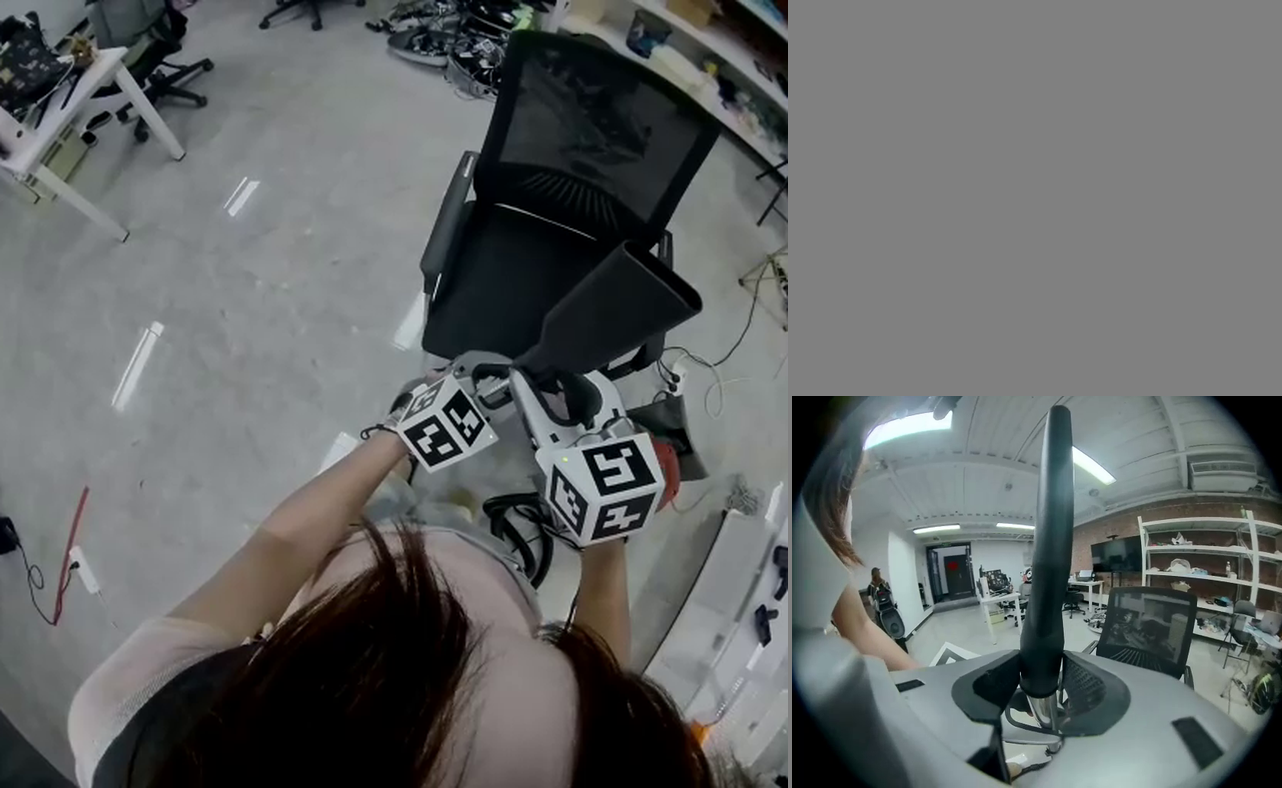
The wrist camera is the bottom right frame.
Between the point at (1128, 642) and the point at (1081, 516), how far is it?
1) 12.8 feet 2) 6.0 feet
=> 1
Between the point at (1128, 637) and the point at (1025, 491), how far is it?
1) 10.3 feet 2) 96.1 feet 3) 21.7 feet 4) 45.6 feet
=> 1
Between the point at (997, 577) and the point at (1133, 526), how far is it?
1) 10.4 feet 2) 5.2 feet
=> 1
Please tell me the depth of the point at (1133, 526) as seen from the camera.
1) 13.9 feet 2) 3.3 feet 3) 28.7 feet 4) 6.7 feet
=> 4
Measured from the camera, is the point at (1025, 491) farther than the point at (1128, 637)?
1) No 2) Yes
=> 2
